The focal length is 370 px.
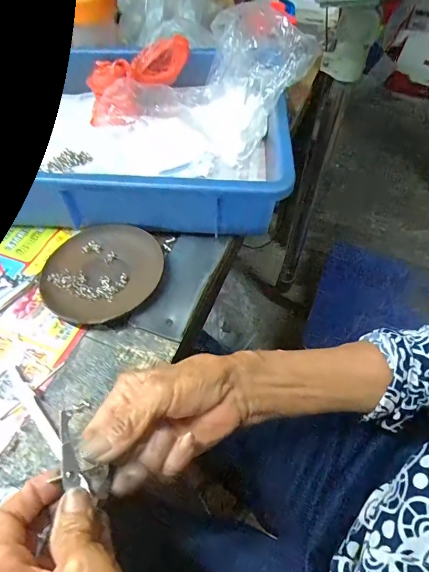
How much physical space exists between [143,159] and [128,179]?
0.14 m

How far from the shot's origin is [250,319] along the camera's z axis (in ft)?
3.79

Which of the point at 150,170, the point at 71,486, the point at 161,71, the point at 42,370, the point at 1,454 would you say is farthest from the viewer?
the point at 161,71

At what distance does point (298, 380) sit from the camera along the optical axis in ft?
0.87

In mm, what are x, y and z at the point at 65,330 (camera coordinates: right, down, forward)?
(-134, 40, 333)

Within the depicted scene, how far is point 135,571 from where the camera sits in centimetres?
29.6

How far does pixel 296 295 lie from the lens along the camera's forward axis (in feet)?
3.86

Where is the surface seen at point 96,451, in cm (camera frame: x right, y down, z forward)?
(-6.7, 9.5, 21.2)

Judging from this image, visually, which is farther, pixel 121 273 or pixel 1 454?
pixel 121 273

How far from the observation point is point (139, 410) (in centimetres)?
22.1

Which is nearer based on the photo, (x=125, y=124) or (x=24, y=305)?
(x=24, y=305)

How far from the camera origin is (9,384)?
0.30m

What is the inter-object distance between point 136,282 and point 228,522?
23.2 cm

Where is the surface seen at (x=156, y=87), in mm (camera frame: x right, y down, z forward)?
(-79, -269, 502)

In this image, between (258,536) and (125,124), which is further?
(125,124)

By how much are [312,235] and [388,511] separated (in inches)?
37.39

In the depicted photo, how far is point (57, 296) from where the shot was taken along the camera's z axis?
0.34 meters

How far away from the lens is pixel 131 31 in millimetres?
592

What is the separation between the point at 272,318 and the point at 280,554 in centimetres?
90.6

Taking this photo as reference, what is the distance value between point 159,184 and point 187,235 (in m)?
0.08

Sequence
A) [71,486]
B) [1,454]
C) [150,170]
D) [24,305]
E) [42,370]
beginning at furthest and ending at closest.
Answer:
[150,170] → [24,305] → [42,370] → [1,454] → [71,486]

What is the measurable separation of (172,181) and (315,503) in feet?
1.03

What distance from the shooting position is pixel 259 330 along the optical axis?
1151 millimetres
